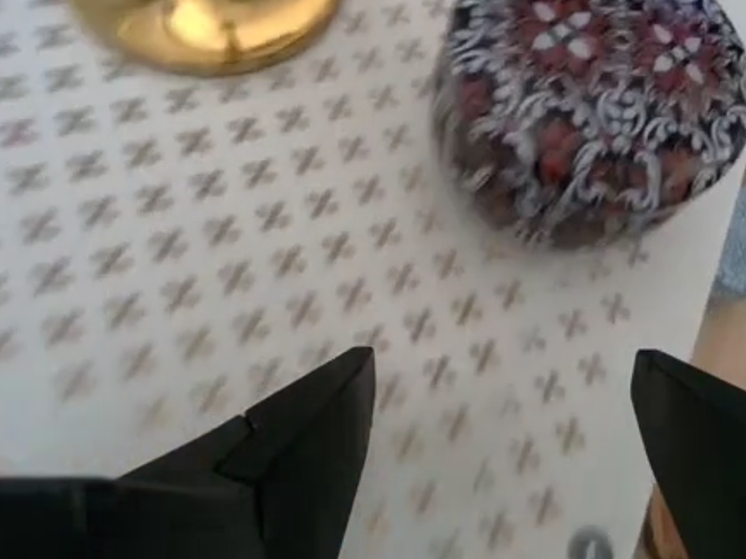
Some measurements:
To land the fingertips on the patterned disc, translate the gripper 1 inch right, 2 inches up and 0 inches forward.
